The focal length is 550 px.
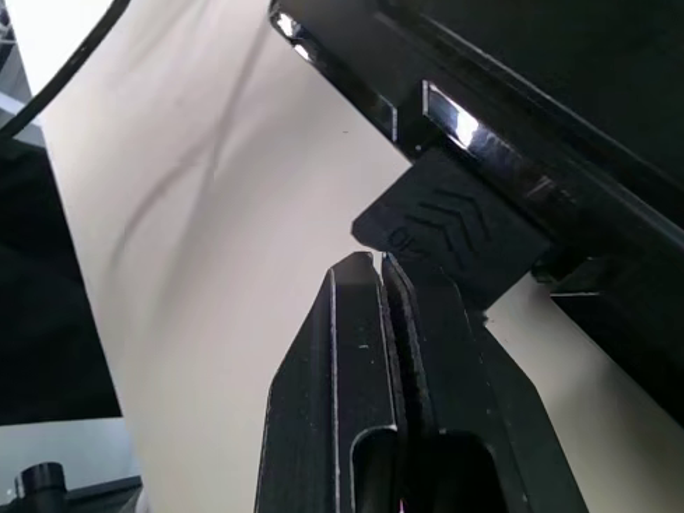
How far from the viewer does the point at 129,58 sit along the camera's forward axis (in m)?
0.23

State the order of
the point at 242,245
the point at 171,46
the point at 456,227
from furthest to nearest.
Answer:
1. the point at 171,46
2. the point at 242,245
3. the point at 456,227

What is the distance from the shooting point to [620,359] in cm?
8.6

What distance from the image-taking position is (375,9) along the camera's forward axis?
0.11 m

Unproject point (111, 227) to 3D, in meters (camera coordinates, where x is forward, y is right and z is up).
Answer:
(0.208, -0.089, 0.011)

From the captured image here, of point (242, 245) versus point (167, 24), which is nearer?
point (242, 245)

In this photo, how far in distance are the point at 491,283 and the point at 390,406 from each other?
0.03 meters

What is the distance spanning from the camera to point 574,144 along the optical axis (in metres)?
0.09

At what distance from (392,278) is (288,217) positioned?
2.97 inches

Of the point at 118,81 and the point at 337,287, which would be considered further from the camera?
the point at 118,81

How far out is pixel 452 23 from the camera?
0.343 ft

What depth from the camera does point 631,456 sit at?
3.53 inches

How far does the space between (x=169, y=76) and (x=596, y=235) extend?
0.584 feet

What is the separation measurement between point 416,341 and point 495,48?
2.37 inches

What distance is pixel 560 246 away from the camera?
0.09 m

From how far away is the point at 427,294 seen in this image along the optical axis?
78 millimetres

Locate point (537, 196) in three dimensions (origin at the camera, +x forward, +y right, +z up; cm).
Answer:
(9.2, 3.2, 1.0)

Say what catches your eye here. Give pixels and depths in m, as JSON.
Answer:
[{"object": "black latch", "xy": [456, 229], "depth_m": 0.092}]
